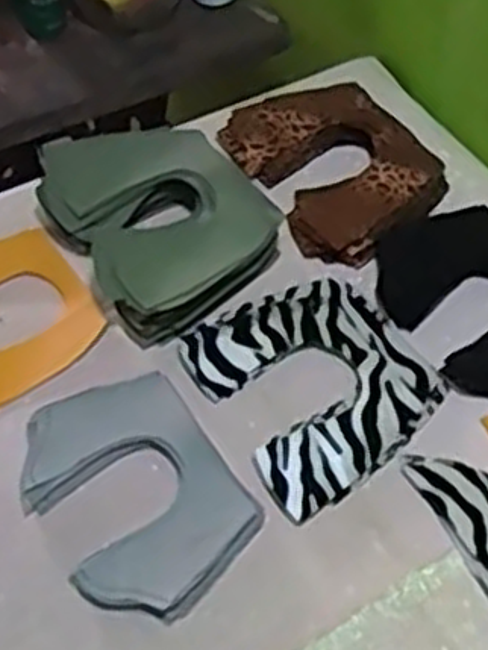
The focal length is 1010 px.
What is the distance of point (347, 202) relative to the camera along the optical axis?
804 mm

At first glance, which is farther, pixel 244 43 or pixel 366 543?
pixel 244 43

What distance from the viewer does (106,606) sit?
2.044 feet

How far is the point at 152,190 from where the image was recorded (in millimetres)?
782

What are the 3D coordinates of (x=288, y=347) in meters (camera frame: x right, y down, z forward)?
(0.032, 0.015, 0.728)

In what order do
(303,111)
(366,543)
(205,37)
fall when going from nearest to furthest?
1. (366,543)
2. (303,111)
3. (205,37)

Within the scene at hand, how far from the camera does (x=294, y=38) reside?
0.988 metres

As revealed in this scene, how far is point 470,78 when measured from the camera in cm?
82.7

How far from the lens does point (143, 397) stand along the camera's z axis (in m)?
0.708

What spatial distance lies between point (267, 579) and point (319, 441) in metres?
0.093

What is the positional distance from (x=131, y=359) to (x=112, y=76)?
0.319 m

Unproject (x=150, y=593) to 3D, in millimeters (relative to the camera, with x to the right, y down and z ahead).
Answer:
(-55, 153, 620)

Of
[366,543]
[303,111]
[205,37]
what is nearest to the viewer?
[366,543]

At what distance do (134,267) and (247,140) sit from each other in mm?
167

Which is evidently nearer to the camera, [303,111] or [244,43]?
[303,111]

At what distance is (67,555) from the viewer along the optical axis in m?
0.648

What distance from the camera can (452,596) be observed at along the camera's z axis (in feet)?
2.076

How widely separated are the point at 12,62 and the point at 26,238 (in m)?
0.241

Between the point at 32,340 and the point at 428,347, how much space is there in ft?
0.936

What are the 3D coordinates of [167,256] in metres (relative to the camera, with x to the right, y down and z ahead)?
(-0.056, -0.051, 0.743)

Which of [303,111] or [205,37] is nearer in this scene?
[303,111]

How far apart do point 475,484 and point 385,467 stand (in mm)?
57

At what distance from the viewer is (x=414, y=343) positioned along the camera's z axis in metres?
0.738
